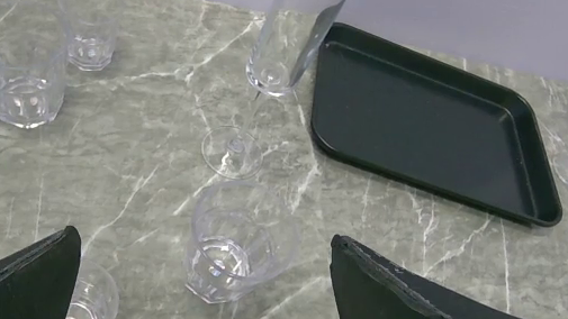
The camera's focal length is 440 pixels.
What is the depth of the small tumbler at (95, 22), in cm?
51.8
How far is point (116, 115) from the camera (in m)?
0.465
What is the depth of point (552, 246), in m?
0.544
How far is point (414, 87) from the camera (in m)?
0.630
